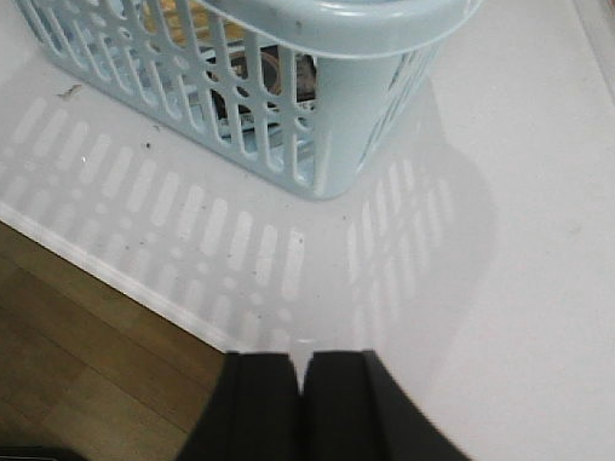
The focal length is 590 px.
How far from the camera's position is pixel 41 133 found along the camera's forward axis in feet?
1.34

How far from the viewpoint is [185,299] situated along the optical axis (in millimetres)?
358

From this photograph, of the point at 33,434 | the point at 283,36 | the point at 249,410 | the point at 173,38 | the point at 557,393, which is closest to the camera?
the point at 249,410

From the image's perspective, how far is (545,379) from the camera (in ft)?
1.14

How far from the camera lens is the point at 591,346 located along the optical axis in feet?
1.18

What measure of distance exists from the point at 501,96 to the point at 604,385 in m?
0.21

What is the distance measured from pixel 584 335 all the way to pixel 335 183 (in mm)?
173

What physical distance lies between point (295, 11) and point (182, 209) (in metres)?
0.20

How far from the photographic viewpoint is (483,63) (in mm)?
464

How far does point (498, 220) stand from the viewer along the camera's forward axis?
39.7 cm

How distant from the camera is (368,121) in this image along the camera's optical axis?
12.27 inches

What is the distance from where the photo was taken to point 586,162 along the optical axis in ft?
1.39

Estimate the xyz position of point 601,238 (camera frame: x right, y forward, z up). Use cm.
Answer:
(19.0, 39.5, -0.6)

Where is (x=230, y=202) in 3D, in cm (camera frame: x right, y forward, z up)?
(-5.1, 39.2, 1.8)

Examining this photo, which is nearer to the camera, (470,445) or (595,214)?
(470,445)

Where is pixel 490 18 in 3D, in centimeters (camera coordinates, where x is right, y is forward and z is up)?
(14.7, 48.7, 17.0)

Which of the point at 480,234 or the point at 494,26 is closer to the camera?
the point at 480,234

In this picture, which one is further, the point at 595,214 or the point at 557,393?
the point at 595,214

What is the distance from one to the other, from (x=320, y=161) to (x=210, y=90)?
0.245 ft

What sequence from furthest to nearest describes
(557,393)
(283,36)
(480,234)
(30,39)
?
1. (30,39)
2. (480,234)
3. (557,393)
4. (283,36)

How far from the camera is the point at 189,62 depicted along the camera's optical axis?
12.51 inches

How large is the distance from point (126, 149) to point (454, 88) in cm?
24.3

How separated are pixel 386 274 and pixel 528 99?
0.602 ft
